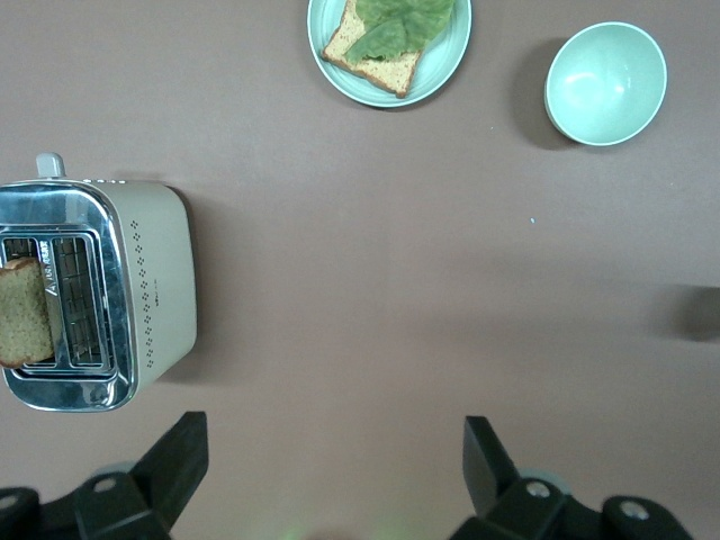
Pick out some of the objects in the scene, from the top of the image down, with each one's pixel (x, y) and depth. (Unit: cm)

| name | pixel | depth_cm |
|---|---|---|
| green lettuce leaf | [394, 28] | 51.3 |
| light blue plate | [443, 55] | 54.2 |
| bread slice | [395, 75] | 53.6 |
| mint green bowl | [608, 81] | 53.2 |
| white chrome toaster | [115, 257] | 44.0 |
| bread slice | [25, 326] | 44.7 |

